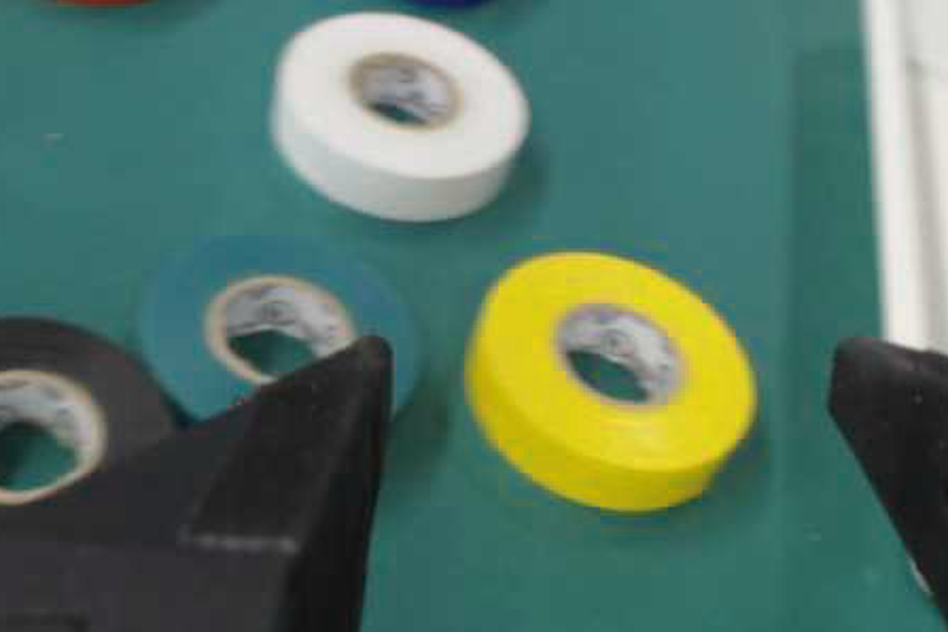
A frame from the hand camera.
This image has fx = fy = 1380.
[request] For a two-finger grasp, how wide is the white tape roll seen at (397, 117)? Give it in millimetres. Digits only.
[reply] 76
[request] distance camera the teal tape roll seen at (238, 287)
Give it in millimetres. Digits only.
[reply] 359
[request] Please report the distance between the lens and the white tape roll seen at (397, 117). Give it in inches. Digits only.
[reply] 17.4
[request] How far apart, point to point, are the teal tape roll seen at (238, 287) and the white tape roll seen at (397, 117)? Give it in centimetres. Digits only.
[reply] 11.0
